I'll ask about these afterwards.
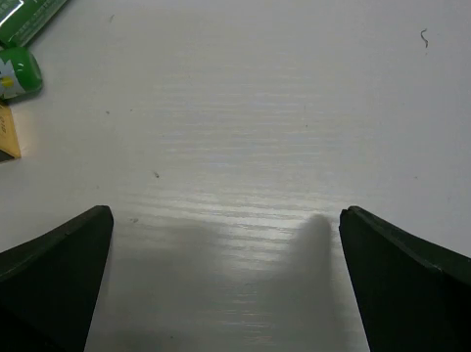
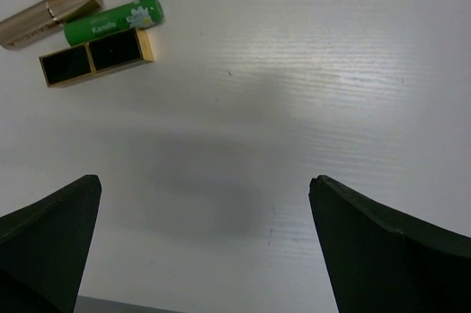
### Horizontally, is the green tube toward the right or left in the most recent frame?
left

